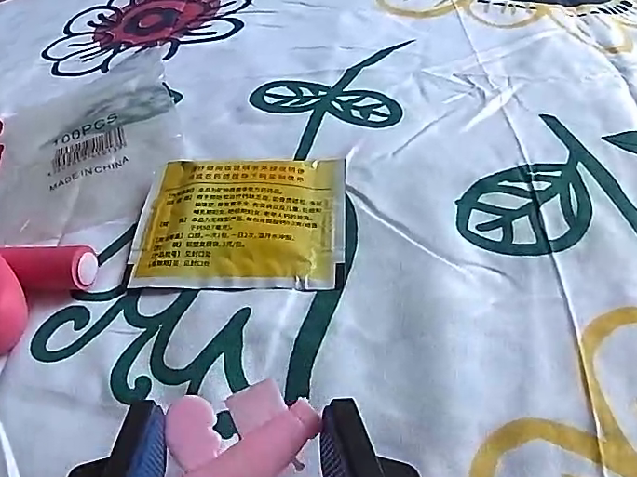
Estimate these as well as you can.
**How wide is the yellow packet from the gripper's point of view? Tell me briefly.**
Just about 7.1 cm.

**What's the distance from my viewpoint to the yellow packet? Tell me briefly.**
19.6 cm or so.

